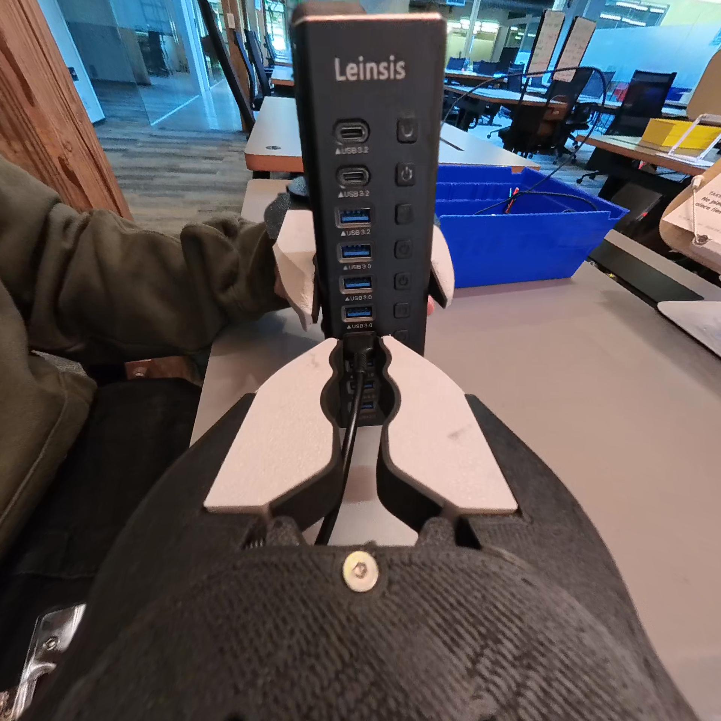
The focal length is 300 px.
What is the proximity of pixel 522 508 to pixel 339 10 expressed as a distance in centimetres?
14.4

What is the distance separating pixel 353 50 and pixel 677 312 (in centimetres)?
54.6

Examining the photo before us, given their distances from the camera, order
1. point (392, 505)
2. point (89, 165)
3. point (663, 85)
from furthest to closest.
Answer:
point (663, 85), point (89, 165), point (392, 505)

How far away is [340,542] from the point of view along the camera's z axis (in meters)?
0.192

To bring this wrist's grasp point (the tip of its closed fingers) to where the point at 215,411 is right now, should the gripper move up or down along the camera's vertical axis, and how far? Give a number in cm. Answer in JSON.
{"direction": "down", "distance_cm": 5.0}

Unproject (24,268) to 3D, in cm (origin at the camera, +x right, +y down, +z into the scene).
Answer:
(-27.9, -7.6, 25.1)

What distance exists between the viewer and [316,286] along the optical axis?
0.141m

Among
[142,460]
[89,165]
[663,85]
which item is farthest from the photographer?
[663,85]

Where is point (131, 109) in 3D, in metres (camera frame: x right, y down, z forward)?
(-3.217, -3.540, 4.259)

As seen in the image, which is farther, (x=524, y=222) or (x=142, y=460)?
(x=524, y=222)

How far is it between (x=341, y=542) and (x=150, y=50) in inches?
253.64

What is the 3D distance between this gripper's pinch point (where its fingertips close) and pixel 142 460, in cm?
22.5

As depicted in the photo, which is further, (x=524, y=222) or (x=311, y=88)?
(x=524, y=222)

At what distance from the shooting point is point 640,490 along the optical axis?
233 mm

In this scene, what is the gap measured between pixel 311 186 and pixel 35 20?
0.870 meters

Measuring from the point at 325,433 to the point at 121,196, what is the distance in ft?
3.270

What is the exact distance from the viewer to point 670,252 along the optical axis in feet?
5.550

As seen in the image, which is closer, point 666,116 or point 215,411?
point 215,411

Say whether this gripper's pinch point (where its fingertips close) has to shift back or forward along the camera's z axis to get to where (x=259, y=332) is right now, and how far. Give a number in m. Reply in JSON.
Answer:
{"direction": "forward", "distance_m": 0.181}

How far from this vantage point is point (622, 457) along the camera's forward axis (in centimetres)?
25.2

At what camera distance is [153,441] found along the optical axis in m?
0.260

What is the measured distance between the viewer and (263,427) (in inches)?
3.24

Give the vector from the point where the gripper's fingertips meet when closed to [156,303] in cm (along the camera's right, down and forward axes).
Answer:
(-18.9, -4.5, 13.5)

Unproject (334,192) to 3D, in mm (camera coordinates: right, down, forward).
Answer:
(-10, -63, 114)

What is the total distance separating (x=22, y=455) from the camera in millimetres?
184

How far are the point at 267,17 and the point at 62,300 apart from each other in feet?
22.766

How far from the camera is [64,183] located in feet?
1.973
